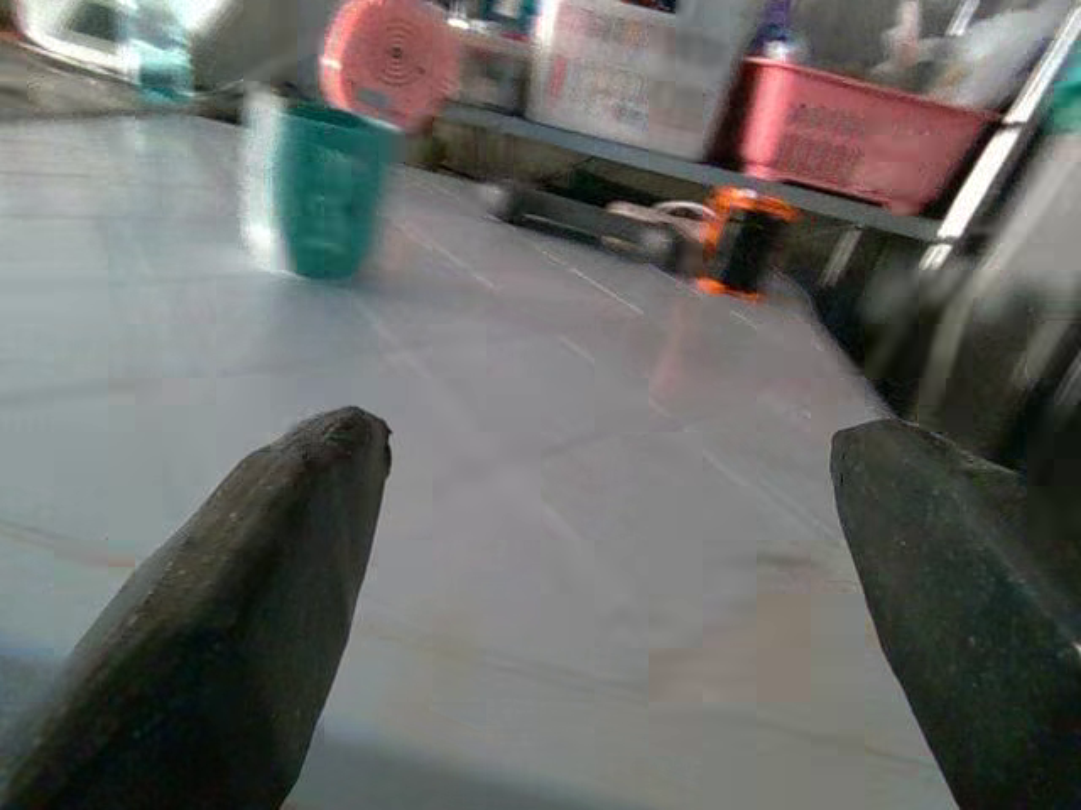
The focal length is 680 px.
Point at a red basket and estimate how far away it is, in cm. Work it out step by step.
Location: (865, 130)
Edge pixels: (733, 109), (956, 166)
Size in pixels = √((956 − 733)² + (166 − 109)²) = 230 px
Real size ≈ 26.3 cm
Depth = focal length × real size ÷ size in pixels = 680 × 26.3 ÷ 230 = 77.8 cm
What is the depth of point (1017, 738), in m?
0.063
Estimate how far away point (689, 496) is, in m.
0.289
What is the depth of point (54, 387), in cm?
25.3
